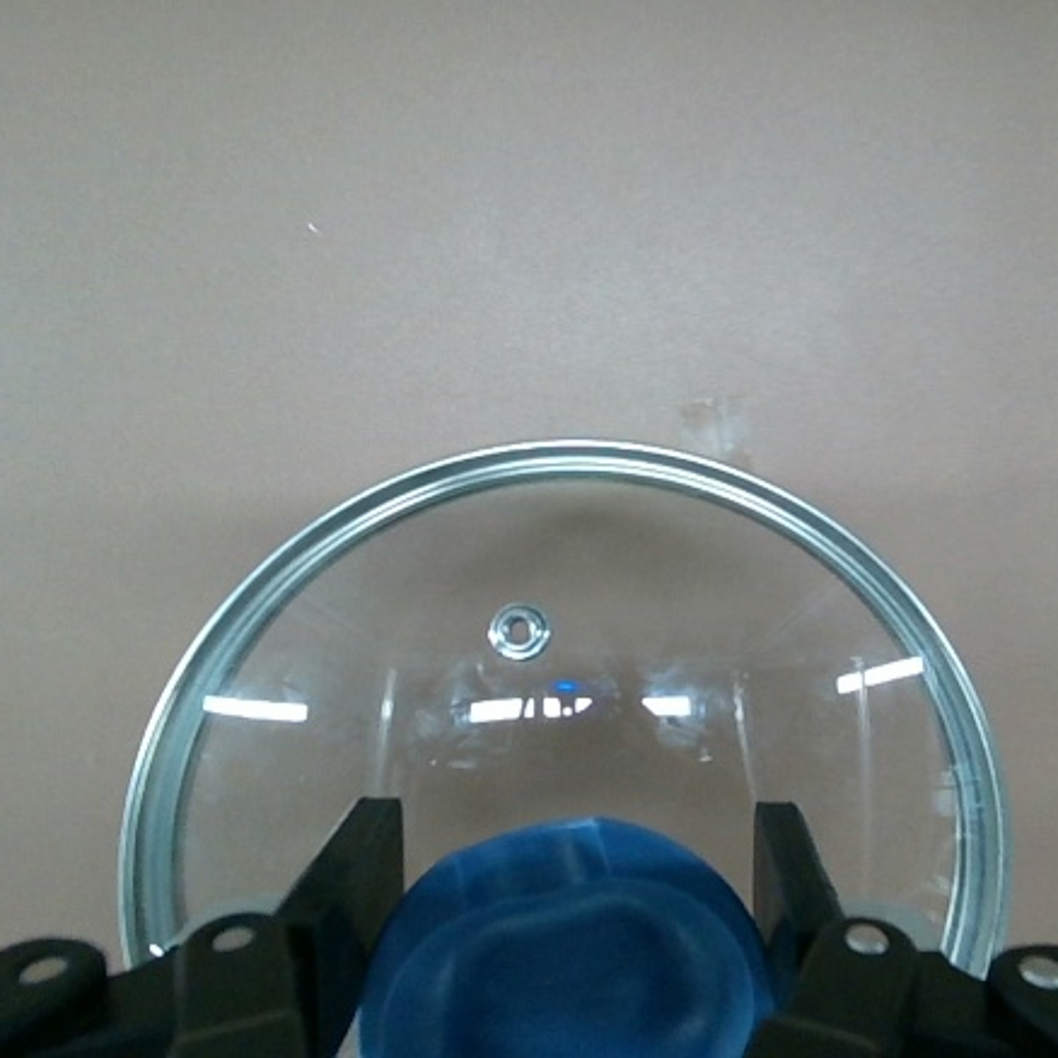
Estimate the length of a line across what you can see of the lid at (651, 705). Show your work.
Real size ≈ 16.0 cm
Edges: (162, 698), (981, 710)
Size in the image = √((981 - 162)² + (710 - 698)²) = 819 px
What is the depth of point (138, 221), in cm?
32.1
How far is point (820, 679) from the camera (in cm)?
33.1
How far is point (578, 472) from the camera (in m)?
0.185
